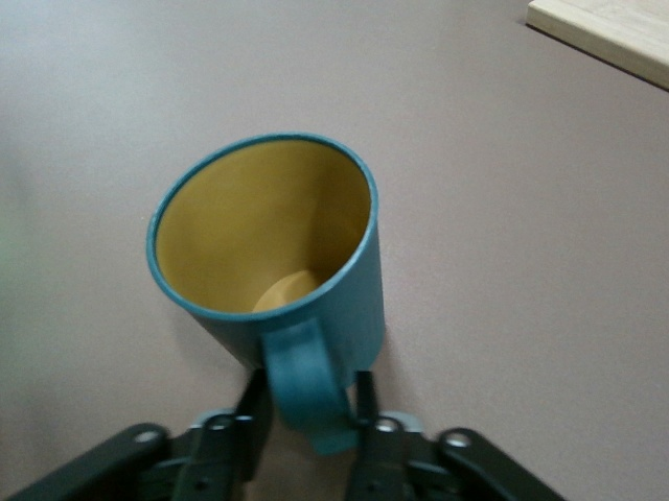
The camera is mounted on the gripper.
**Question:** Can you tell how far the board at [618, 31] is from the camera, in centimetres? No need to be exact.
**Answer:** Approximately 31 centimetres.

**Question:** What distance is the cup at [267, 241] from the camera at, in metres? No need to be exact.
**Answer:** It's roughly 0.19 metres from the lens.

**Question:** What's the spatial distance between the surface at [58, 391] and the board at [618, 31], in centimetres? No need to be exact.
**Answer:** I'd say 45 centimetres.

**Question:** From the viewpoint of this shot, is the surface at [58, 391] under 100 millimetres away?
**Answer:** no

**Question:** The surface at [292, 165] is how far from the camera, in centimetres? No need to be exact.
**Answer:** Depth: 16 centimetres.

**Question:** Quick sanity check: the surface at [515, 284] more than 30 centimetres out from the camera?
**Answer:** no

